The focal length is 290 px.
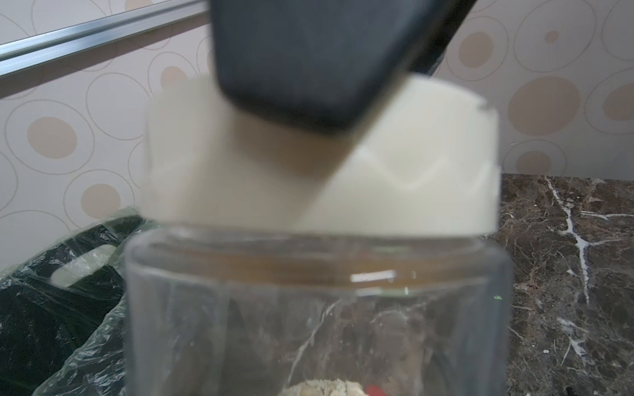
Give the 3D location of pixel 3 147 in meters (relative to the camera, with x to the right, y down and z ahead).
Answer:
(-0.444, -0.067, 0.396)

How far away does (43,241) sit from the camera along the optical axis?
437 millimetres

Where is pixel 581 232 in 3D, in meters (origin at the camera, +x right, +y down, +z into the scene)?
(0.388, 0.048, 0.424)

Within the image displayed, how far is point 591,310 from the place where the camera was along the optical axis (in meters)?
0.336

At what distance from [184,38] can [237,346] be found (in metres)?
0.654

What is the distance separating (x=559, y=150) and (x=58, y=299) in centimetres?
81.2

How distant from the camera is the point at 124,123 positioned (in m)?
0.511

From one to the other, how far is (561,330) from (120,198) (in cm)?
68.6

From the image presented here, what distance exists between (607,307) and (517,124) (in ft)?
1.211

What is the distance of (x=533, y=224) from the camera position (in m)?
0.459

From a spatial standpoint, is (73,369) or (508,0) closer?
(73,369)

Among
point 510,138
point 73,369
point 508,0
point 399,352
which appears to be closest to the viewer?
point 399,352

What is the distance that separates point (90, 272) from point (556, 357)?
511 millimetres

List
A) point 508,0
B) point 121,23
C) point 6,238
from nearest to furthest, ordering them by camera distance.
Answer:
point 6,238 < point 121,23 < point 508,0

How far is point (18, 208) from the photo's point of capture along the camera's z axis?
41.3 cm

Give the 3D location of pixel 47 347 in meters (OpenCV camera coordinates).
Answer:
(-0.271, 0.141, 0.273)

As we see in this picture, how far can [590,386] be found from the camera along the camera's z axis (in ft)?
0.921

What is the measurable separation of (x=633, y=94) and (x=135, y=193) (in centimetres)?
87.5

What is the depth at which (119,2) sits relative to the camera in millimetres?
488

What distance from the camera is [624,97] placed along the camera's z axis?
0.489m

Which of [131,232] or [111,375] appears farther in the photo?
[131,232]

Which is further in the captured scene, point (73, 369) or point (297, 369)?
point (73, 369)

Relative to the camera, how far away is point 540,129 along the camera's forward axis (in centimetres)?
57.1
